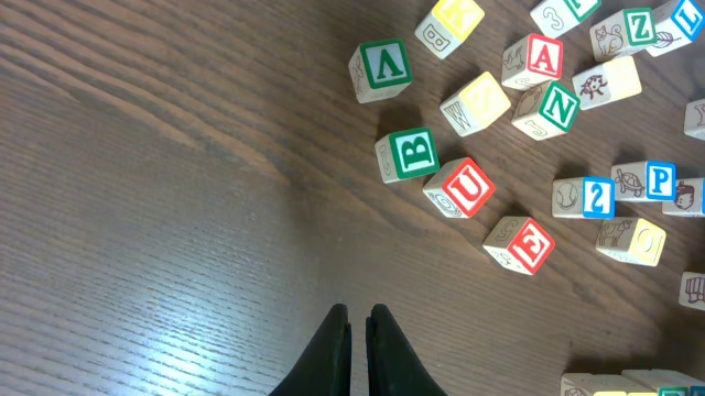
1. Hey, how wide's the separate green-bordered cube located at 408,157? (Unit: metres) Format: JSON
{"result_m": 0.039}
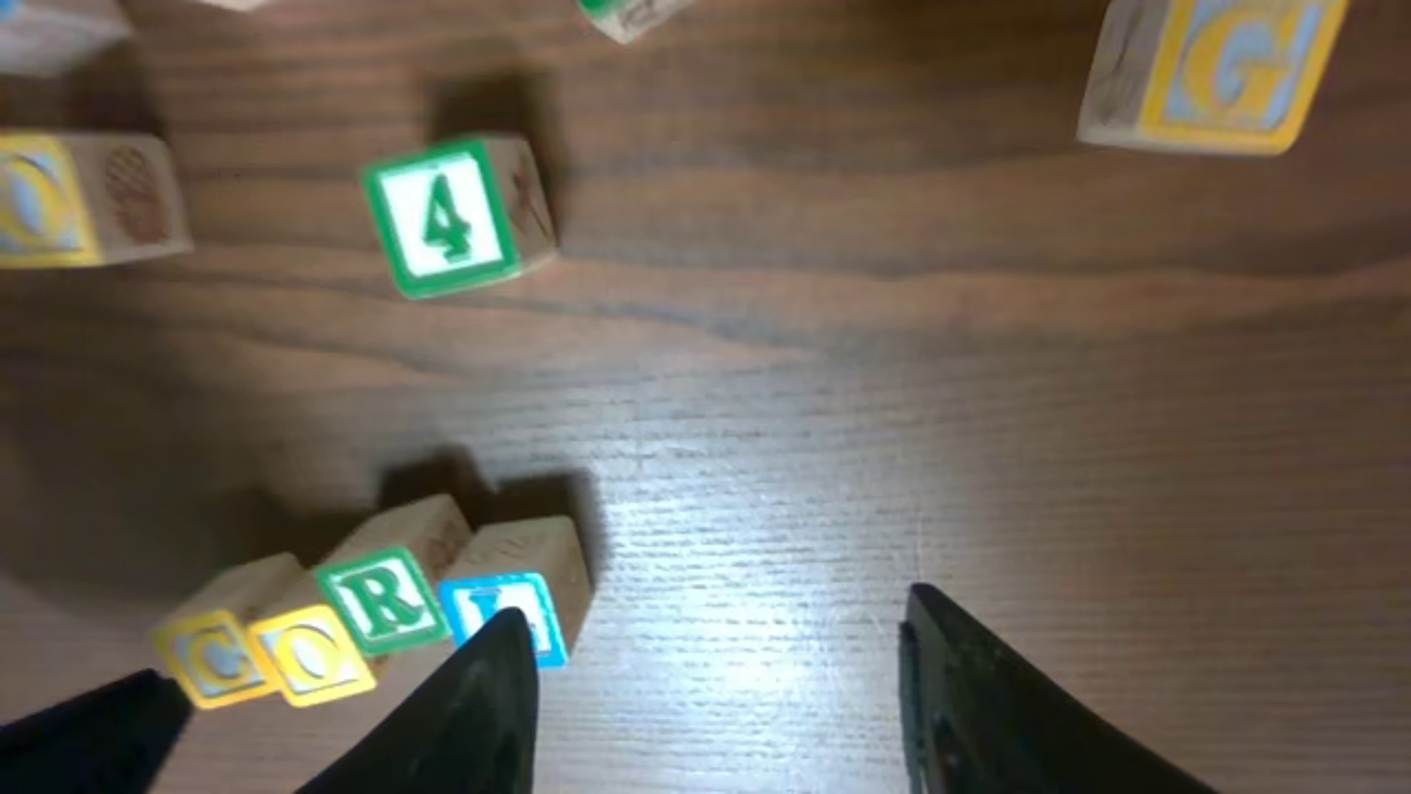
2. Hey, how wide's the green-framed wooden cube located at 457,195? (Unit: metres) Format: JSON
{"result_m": 0.039}
